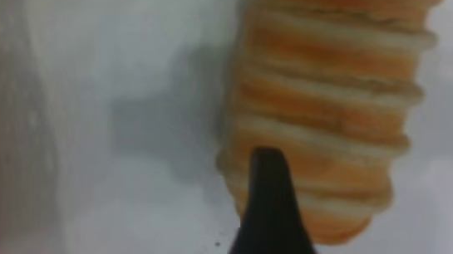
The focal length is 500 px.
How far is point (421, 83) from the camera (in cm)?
20.1
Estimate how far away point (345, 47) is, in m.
0.152
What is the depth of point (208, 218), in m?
0.204
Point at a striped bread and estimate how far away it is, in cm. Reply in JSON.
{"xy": [335, 37], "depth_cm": 15.2}
